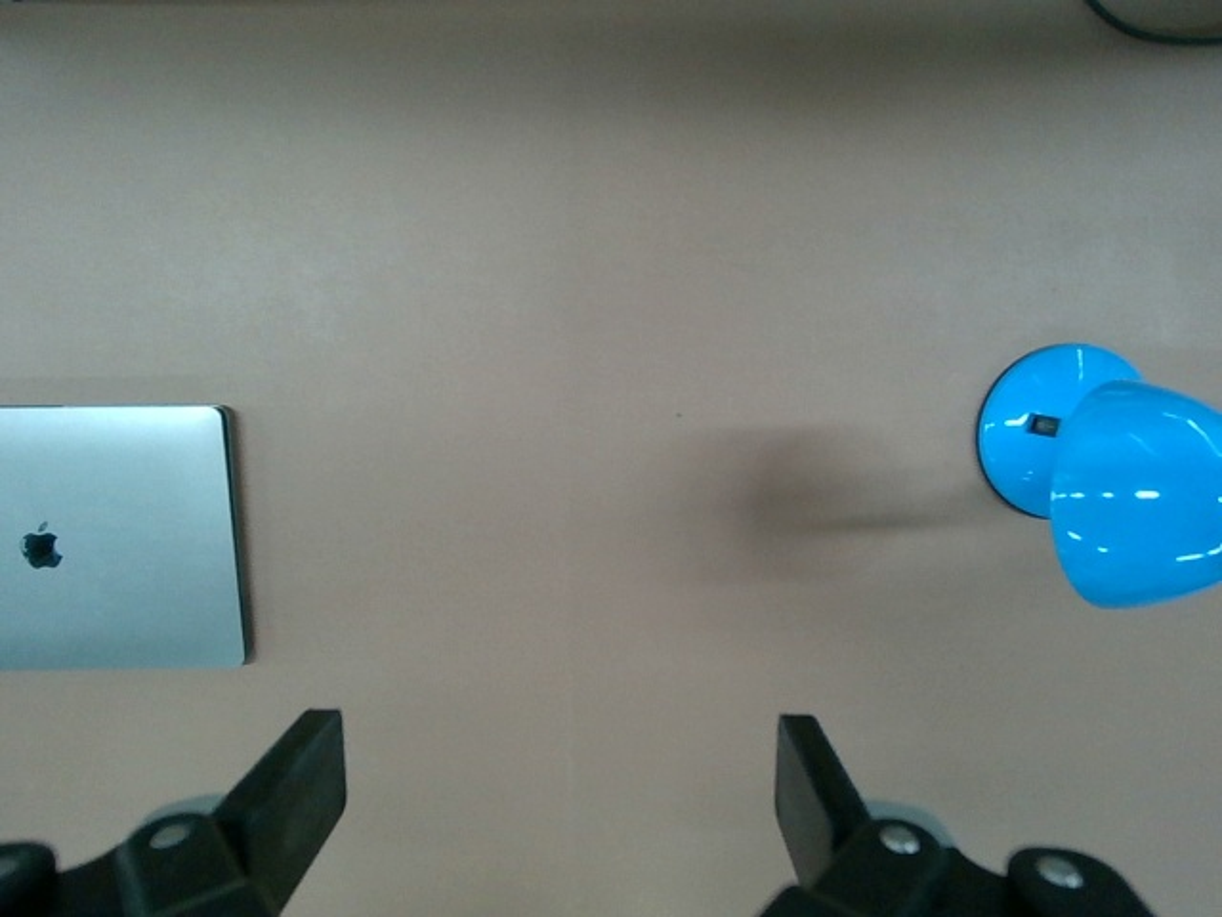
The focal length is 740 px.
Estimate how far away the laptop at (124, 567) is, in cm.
60.1
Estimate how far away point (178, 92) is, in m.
0.544
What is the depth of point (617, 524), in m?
0.595
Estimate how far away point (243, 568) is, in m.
0.591
